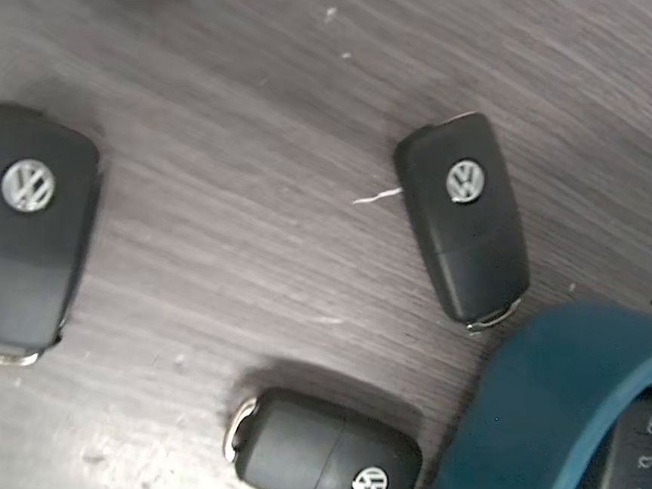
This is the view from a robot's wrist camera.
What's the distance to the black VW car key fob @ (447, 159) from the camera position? 159 mm.
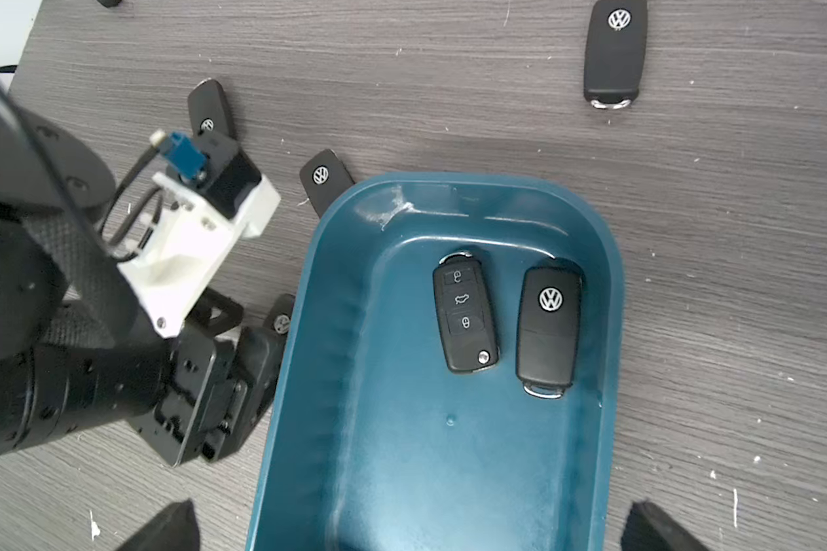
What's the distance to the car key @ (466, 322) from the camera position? 260 mm.
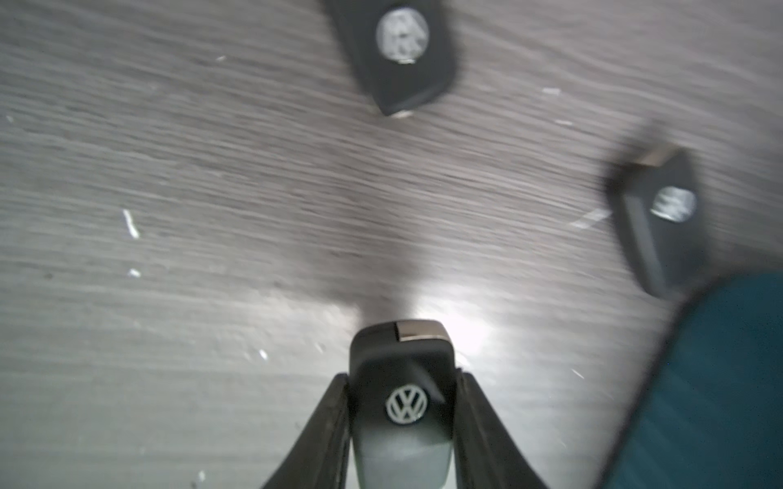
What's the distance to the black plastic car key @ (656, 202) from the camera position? 111 mm.
